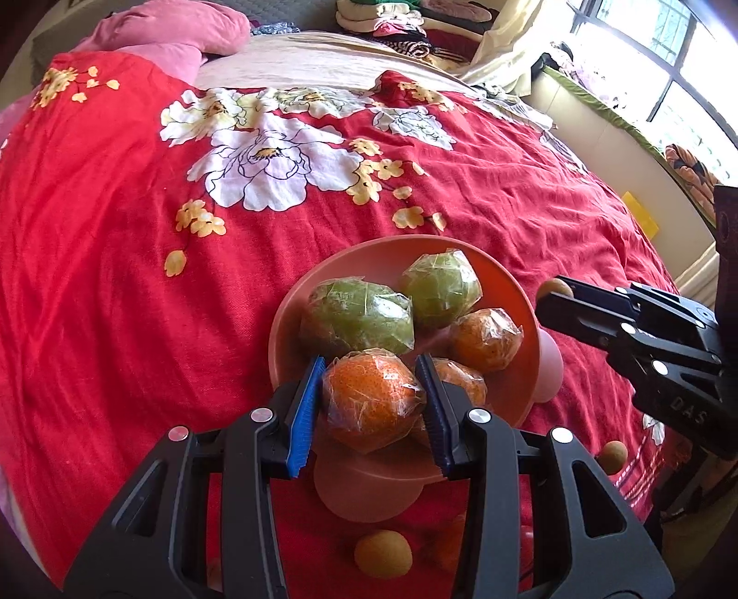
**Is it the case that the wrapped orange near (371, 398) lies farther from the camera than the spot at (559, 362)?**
Nope

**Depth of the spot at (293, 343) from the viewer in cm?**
~13.0 centimeters

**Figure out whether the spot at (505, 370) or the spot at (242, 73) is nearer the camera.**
The spot at (505, 370)

